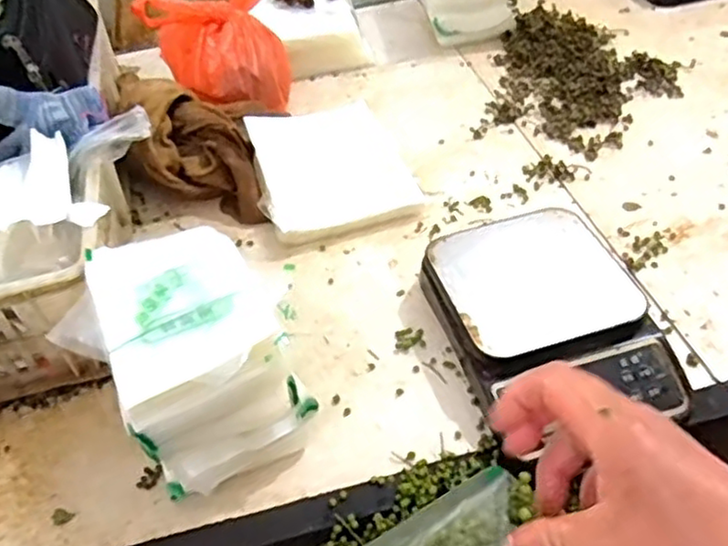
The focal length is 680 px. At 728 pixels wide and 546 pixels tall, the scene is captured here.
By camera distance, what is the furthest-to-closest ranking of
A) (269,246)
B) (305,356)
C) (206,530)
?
(269,246) → (305,356) → (206,530)

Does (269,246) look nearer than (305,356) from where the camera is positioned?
No

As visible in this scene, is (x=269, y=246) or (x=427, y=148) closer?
(x=269, y=246)

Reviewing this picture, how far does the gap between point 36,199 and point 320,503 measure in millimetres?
323

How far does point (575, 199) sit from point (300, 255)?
0.963ft

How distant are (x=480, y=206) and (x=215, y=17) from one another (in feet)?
1.350

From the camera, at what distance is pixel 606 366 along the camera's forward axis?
526 mm

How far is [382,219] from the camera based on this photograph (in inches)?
27.85

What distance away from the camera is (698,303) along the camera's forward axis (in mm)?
598

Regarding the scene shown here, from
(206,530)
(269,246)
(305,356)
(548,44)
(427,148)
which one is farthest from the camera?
(548,44)

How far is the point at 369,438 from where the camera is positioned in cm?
52.8

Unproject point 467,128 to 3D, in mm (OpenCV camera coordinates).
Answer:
(124, -174, 816)

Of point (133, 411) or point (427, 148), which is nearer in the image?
point (133, 411)

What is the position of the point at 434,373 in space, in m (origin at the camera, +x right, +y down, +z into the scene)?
(0.059, 0.085, 0.570)

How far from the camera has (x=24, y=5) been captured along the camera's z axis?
2.097ft

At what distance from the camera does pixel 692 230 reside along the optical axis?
0.664 meters

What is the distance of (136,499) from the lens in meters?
0.511

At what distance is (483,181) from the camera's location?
0.749 m

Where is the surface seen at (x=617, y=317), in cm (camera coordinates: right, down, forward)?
(20.2, 3.5, 54.2)

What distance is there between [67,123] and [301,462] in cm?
38.3

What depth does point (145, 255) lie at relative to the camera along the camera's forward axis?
20.06 inches

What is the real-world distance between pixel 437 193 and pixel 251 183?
0.199 m

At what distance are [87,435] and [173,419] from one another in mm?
158
